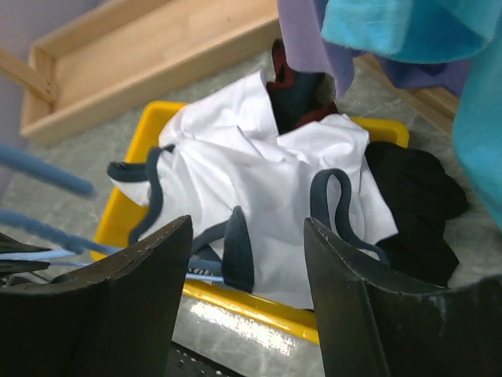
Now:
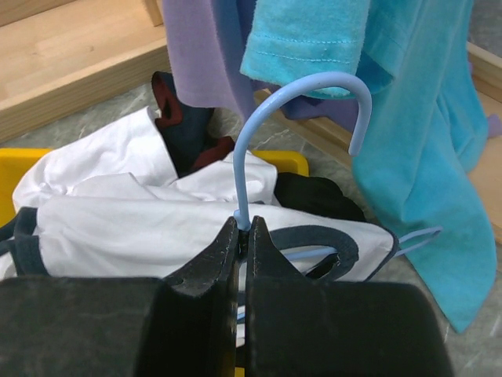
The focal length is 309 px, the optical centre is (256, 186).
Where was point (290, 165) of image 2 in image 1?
[390, 134]
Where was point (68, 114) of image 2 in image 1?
[203, 76]
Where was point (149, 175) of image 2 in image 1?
[255, 130]
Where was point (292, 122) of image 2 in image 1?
[403, 92]
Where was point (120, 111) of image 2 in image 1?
[243, 74]
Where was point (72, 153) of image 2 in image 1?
[201, 107]
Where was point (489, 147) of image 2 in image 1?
out of view
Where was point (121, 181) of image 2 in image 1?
[230, 133]
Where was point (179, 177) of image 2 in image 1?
[279, 134]
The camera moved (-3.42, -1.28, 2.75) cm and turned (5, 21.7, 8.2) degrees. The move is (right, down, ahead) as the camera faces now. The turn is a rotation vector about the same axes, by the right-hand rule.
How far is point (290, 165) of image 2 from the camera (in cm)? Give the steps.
In image 1: (390, 134)
Lens distortion: small
With the camera's turn undone = (390, 134) rotated by (-5, -21.7, -8.2) degrees = (259, 156)
Disparity in x = 259 - 290 = -31 px
Pixels from centre = 259 - 256 = 3 px
Depth = (focal length * move right - pixels from centre * move ahead) / disparity = (309 * (-3.42) - 3 * 2.75) / (-31) = (-1056.78 - 8.25) / (-31) = -1065.03 / (-31) = 34.4 cm
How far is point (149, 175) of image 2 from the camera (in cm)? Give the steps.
In image 1: (255, 130)
Lens distortion: small
With the camera's turn undone = (255, 130) rotated by (-5, -21.7, -8.2) degrees = (126, 164)
Disparity in x = 126 - 149 = -23 px
Pixels from centre = 126 - 256 = -130 px
Depth = (focal length * move right - pixels from centre * move ahead) / disparity = (309 * (-3.42) - (-130) * 2.75) / (-23) = (-1056.78 - (-357.5)) / (-23) = -699.28 / (-23) = 30.4 cm
